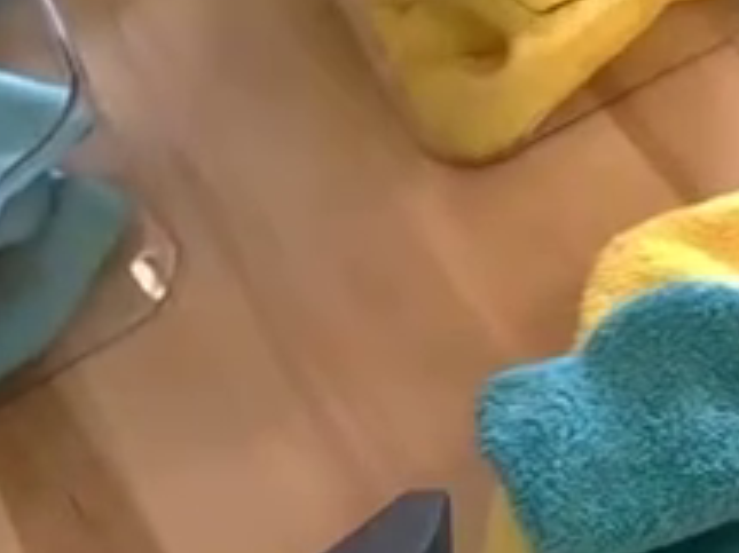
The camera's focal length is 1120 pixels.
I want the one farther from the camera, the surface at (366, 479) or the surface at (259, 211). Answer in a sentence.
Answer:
For the surface at (366, 479) versus the surface at (259, 211), the deeper object is the surface at (259, 211).
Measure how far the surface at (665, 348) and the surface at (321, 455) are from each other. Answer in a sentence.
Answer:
The straight-line distance between the surface at (665, 348) and the surface at (321, 455) is 0.15 m.
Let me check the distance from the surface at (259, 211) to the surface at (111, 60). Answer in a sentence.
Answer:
The distance from the surface at (259, 211) to the surface at (111, 60) is 0.12 m.
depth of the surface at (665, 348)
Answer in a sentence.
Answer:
The z-distance from the camera to the surface at (665, 348) is 0.28 m.
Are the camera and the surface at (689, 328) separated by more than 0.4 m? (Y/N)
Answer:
N.
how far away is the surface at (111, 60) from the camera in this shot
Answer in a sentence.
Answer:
The camera sees the surface at (111, 60) at a depth of 0.52 m.
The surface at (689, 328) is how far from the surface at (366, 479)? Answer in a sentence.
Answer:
Measured in 3D, the distance from the surface at (366, 479) to the surface at (689, 328) is 0.14 m.
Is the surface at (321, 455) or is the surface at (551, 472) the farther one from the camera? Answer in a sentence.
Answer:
Between the surface at (321, 455) and the surface at (551, 472), the one lying at greater depth is the surface at (321, 455).
